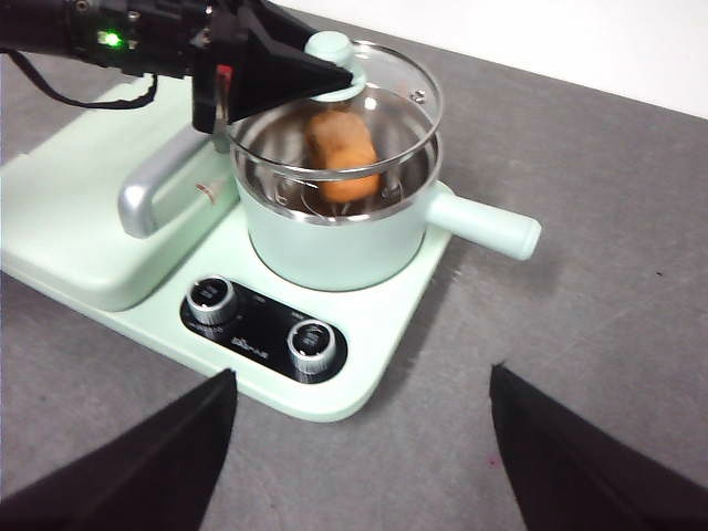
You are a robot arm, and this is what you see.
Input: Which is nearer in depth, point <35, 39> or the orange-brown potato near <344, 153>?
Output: Point <35, 39>.
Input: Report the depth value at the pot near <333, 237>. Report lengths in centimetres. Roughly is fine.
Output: 34 centimetres.
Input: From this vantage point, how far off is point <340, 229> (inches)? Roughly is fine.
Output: 13 inches.
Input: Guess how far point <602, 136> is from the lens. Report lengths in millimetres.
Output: 610 millimetres.
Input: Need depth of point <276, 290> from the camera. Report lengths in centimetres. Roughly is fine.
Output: 39 centimetres.
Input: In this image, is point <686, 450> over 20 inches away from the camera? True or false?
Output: False.
